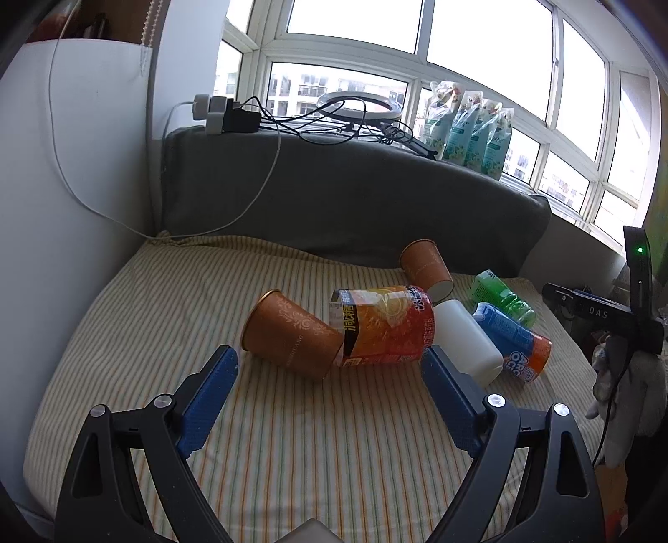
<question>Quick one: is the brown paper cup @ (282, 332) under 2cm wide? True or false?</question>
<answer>false</answer>
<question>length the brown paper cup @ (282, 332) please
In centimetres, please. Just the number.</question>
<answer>8.4</answer>
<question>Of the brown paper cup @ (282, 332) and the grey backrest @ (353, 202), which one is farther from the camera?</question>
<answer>grey backrest</answer>
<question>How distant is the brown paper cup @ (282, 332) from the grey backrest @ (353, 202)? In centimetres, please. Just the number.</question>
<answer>28.1</answer>
